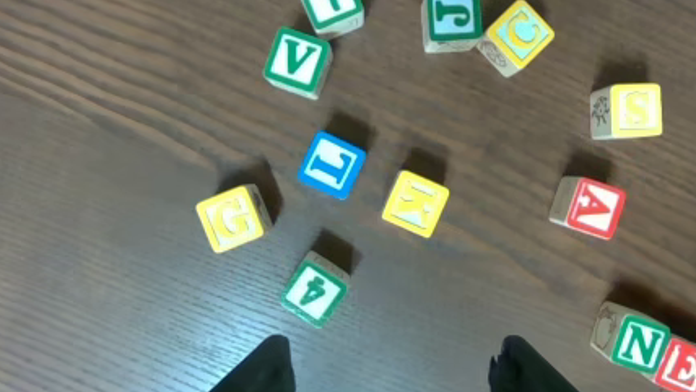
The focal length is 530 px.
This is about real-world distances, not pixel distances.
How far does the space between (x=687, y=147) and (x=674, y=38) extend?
0.070 metres

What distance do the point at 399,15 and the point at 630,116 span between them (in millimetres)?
150

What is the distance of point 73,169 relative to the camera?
33.4cm

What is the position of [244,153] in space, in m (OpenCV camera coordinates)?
(-0.063, -0.026, 0.330)

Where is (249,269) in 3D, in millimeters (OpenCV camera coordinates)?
(-60, 45, 333)

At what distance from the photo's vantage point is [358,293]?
13.06 inches

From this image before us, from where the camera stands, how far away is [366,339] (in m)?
0.333

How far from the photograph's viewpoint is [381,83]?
324 millimetres

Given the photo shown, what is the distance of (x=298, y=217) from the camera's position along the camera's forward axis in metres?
0.330

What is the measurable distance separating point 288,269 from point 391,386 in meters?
0.098

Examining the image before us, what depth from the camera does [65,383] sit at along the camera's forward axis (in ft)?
1.118

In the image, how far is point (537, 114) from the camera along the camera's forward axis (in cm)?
32.2

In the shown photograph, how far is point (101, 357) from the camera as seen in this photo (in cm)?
33.9

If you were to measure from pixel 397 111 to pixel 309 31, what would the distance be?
7.3 centimetres

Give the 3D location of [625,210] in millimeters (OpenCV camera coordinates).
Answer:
(176, 9, 323)

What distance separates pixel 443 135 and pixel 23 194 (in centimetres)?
25.9

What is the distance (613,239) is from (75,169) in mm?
337

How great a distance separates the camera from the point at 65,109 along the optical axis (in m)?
0.332
